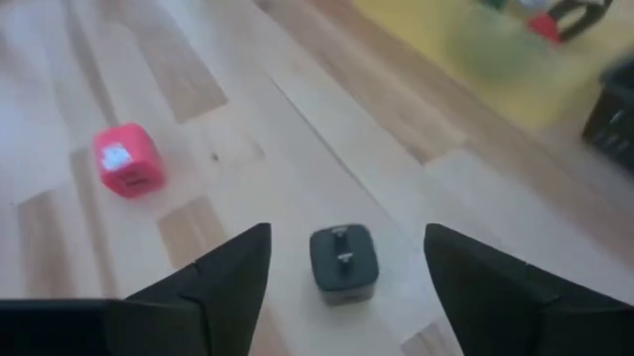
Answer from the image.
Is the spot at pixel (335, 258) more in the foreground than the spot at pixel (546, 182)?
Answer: yes
